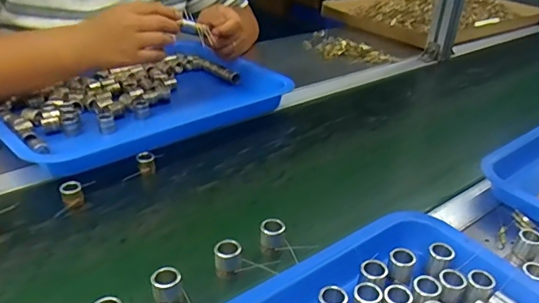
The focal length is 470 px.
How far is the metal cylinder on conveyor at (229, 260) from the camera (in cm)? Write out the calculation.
Edge pixels: (227, 238), (227, 277)
Actual size ≈ 3.5 cm
Size in pixels = 277 - 238 = 39 px
Depth = focal length * actual size / size in pixels = 470 * 3.5 / 39 = 42.2 cm
